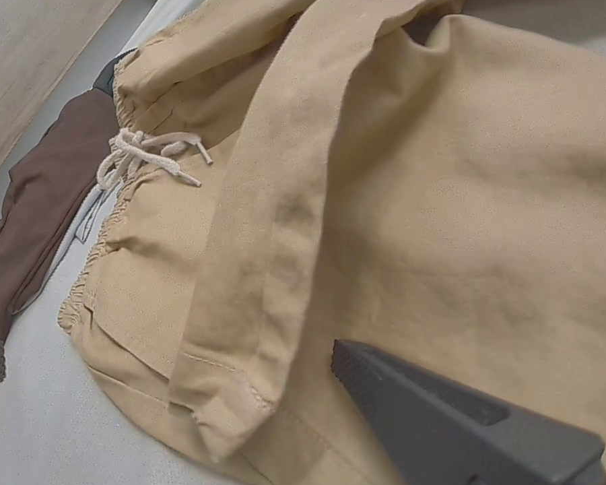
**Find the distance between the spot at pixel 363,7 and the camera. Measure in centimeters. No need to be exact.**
The camera is 11 cm from the spot at pixel 363,7.

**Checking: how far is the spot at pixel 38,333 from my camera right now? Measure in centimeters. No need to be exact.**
26 cm.

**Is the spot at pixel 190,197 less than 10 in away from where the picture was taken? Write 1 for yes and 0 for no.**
1

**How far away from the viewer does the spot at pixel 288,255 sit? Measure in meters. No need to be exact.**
That's 0.09 m.

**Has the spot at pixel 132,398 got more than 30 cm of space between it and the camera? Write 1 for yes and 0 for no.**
0

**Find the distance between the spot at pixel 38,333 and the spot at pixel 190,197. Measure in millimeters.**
Straight line: 211 mm.

